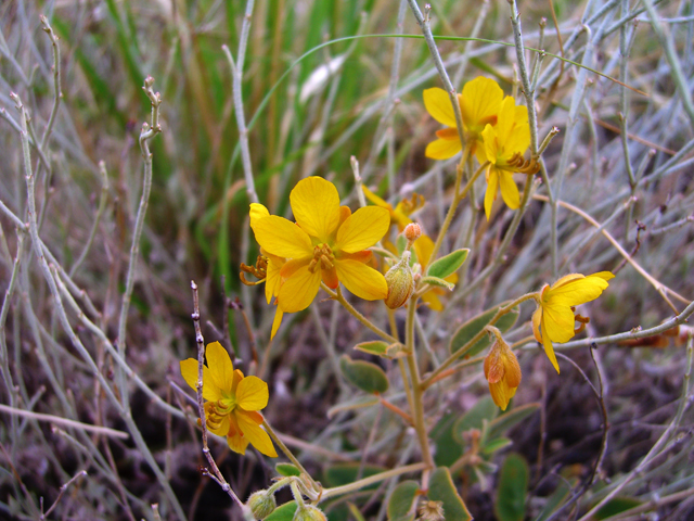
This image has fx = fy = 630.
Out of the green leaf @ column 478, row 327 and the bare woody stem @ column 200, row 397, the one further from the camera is the green leaf.
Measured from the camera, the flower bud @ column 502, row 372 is 113 mm away.
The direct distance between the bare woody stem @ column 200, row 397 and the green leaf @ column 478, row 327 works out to 64 mm.
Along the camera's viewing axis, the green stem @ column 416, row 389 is 135 mm out.
